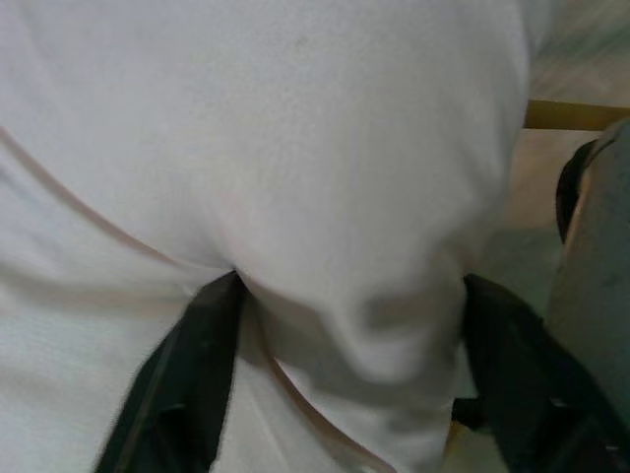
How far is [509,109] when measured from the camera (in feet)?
0.272

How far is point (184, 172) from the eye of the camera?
3.23 inches

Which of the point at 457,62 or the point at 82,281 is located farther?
the point at 82,281

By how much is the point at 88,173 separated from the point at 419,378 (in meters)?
0.090

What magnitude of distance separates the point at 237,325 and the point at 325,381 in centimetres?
3.6

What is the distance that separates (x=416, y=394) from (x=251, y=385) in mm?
43

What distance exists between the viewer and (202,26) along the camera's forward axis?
67mm

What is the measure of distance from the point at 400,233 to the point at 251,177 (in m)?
0.030

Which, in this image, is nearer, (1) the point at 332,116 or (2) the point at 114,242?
(1) the point at 332,116

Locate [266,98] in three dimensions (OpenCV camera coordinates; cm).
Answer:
(-0.9, -2.4, 7.2)

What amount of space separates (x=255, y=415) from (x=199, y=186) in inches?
2.71

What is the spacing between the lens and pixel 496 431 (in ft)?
0.251

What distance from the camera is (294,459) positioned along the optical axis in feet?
0.390

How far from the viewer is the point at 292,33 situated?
6.7cm

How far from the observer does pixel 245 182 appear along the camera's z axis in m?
0.076

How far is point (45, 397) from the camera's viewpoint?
0.327 feet

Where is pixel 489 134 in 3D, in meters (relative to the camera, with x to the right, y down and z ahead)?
(0.035, -0.019, 0.080)

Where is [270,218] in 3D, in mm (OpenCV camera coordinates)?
(-9, -3, 78)

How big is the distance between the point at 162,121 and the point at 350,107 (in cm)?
3.6

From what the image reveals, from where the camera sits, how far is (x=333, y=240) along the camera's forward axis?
0.248ft
